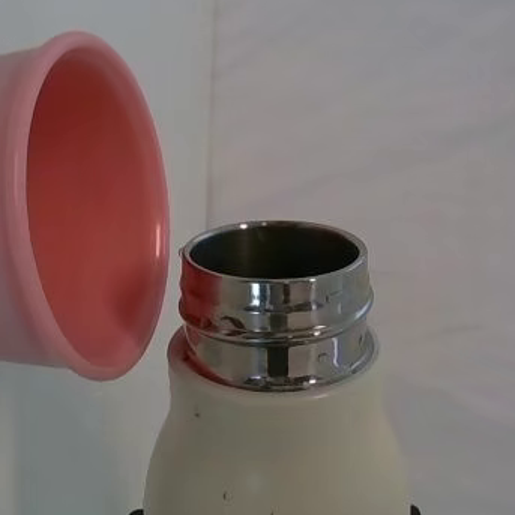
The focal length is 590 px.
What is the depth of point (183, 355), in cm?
13.0
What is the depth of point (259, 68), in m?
0.474
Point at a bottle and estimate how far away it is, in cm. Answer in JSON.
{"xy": [278, 505], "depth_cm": 12.5}
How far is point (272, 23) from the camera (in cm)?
47.3
